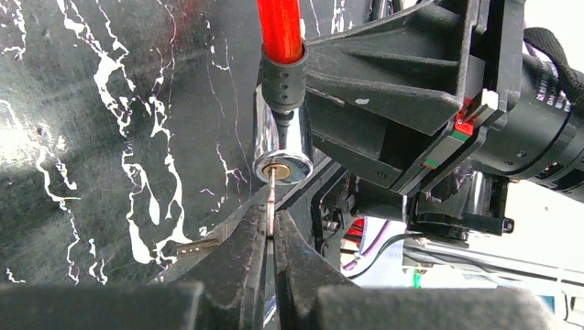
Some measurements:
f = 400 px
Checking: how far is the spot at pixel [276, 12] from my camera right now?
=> Roughly 0.119 m.
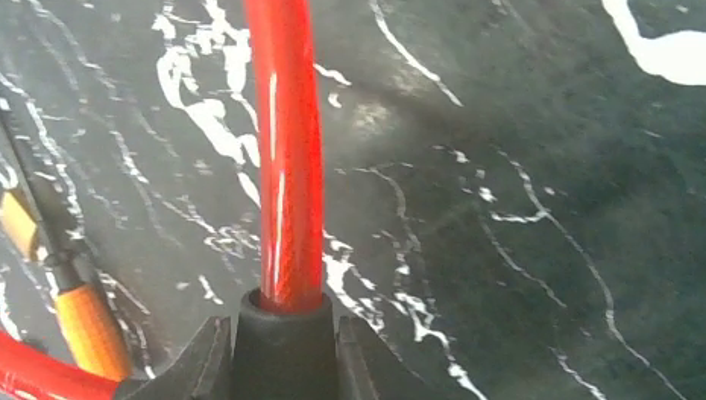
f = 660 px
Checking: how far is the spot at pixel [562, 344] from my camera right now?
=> Roughly 0.202 m.
